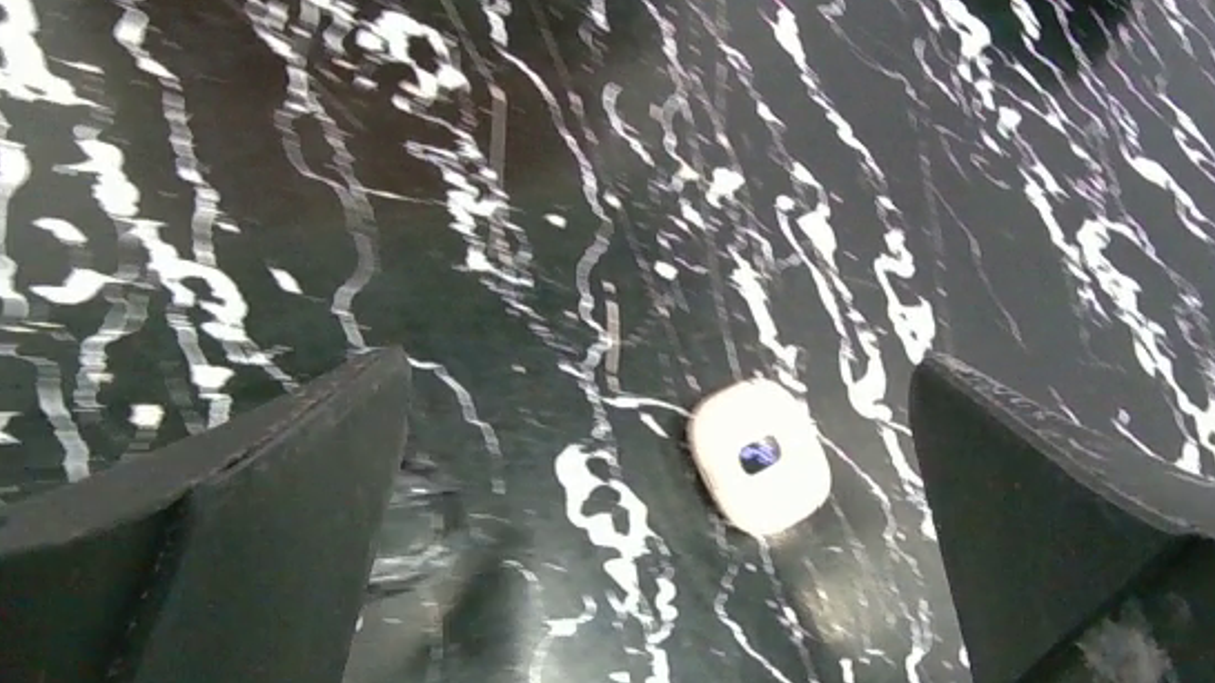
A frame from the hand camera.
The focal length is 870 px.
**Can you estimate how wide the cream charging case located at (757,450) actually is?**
0.047 m

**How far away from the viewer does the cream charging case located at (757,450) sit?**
0.312 m

